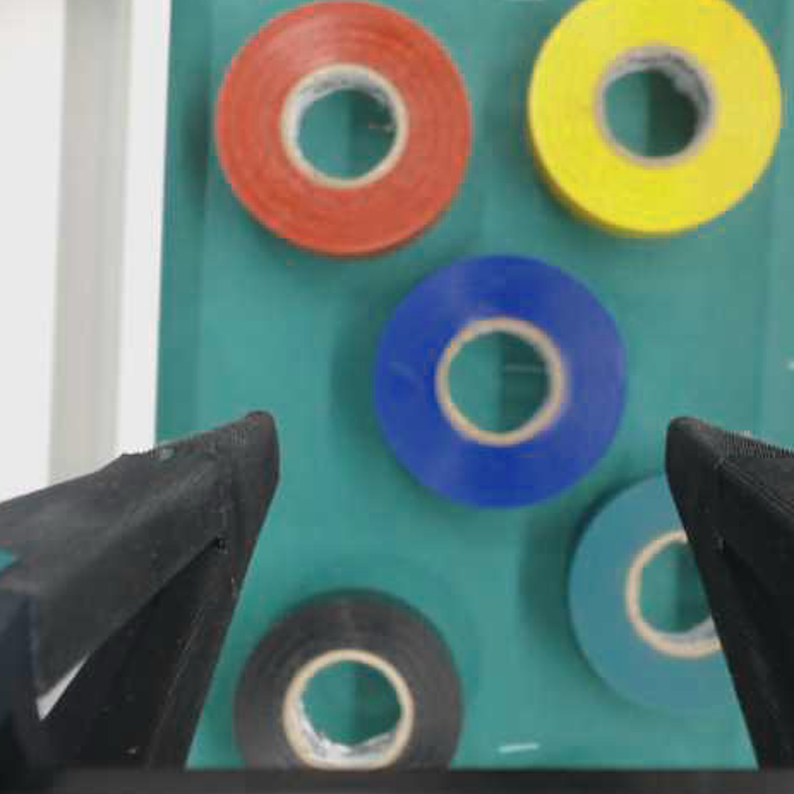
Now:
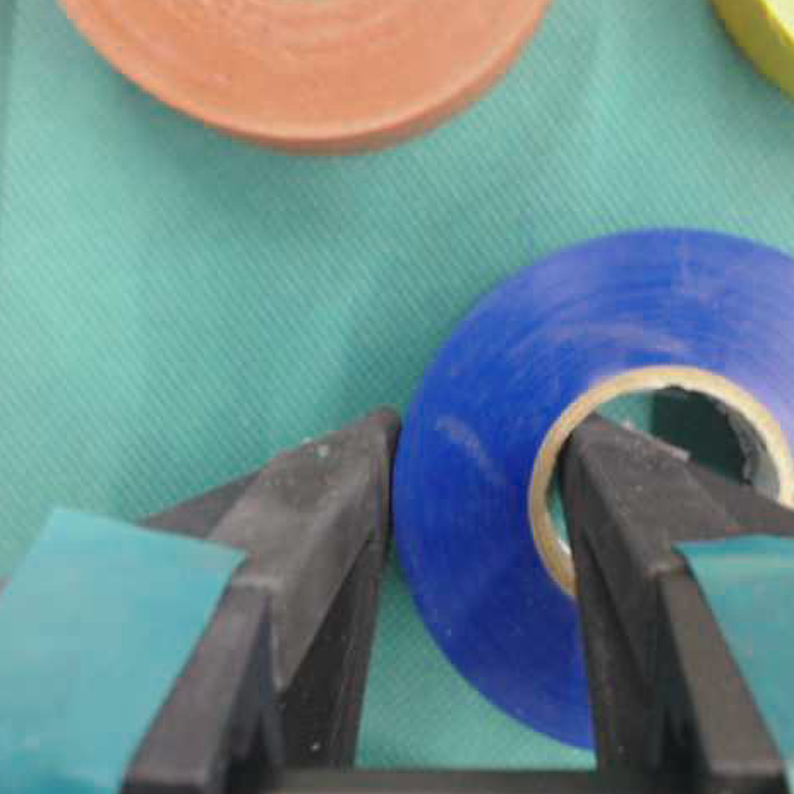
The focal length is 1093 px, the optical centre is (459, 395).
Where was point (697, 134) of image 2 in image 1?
[536, 243]
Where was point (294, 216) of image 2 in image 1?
[341, 290]
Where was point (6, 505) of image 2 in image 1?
hidden
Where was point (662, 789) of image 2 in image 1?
on the gripper
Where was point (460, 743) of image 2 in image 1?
[431, 554]
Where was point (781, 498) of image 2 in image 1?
[565, 400]
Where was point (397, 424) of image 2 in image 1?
moved
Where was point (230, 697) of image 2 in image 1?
on the gripper
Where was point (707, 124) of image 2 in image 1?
[541, 238]
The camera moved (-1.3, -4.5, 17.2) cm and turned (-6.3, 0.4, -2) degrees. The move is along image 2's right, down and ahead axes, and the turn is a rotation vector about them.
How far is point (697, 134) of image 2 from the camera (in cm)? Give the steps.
Same point in image 1: (536, 243)
Lens distortion: small
Without the rotation = (536, 243) rotated by (6.3, -0.4, 2) degrees = (537, 121)
Shift in x = 537 − 697 = -160 px
Pixels from centre = 537 − 459 = 78 px
Depth = (focal length × move right − pixels from centre × move ahead) / shift = (1093 × (-1.3) − 78 × 17.2) / (-160) = (-1420.9 − 1341.6) / (-160) = -2762.5 / (-160) = 17.3 cm
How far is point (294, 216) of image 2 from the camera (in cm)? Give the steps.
Same point in image 1: (341, 290)
Lens distortion: small
Without the rotation = (341, 290) rotated by (6.3, -0.4, 2) degrees = (337, 163)
Shift in y = 163 − 216 = -53 px
Pixels from centre = 163 − 395 = -232 px
Depth = (focal length × move down − pixels from centre × move ahead) / shift = (1093 × (-4.5) − (-232) × 17.2) / (-53) = (-4918.5 − (-3990.4)) / (-53) = -928.1 / (-53) = 17.5 cm
